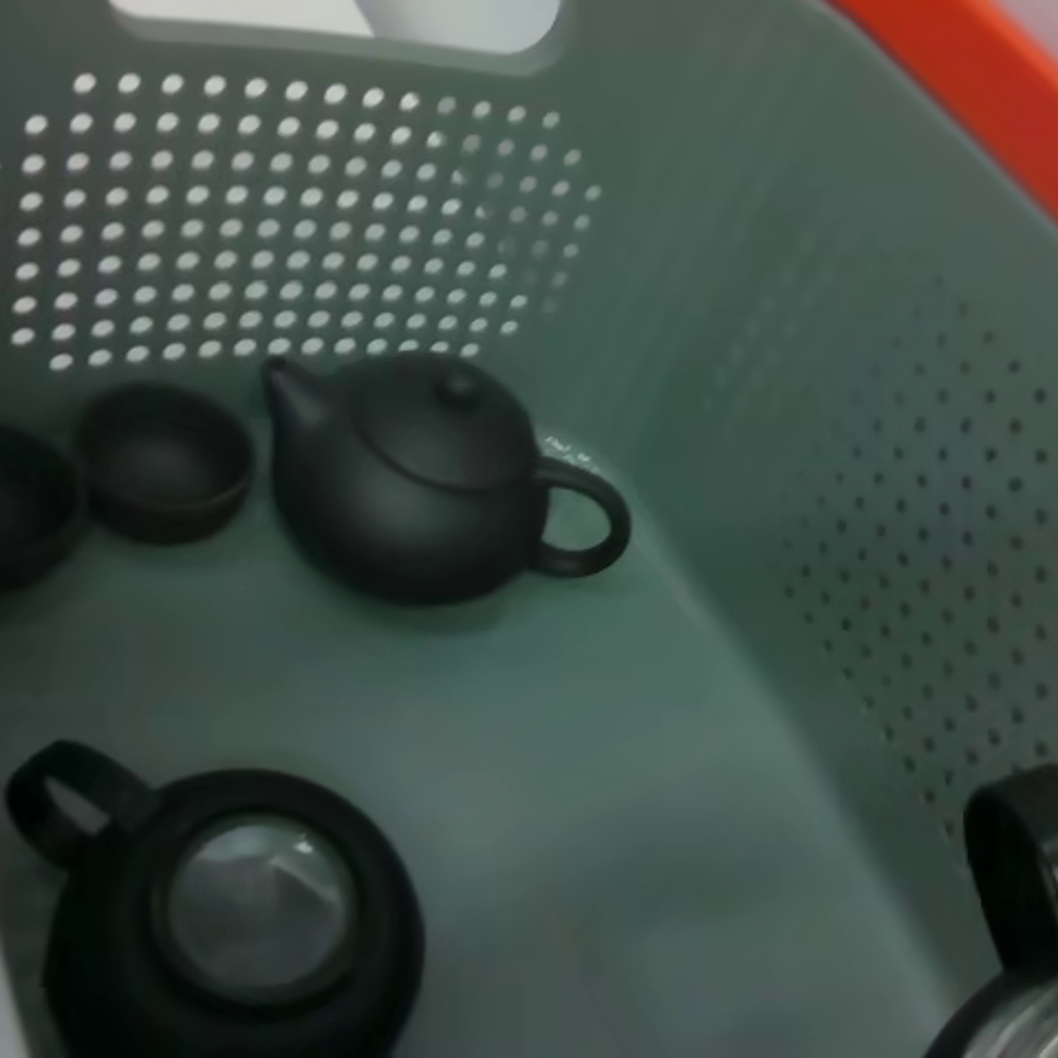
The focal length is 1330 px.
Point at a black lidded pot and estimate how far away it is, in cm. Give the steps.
Pixel: (239, 929)
Edge pixels: (60, 900), (415, 900)
Size in the image = 415 - 60 = 355 px
Physical size ≈ 7.4 cm
Distance from the camera = focal length * physical size / size in the image = 1330 * 7.4 / 355 = 27.7 cm
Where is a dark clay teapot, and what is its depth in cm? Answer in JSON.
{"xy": [430, 477], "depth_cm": 35.2}
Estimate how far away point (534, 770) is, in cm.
36.2
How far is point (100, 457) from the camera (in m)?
0.36
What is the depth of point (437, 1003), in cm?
31.0
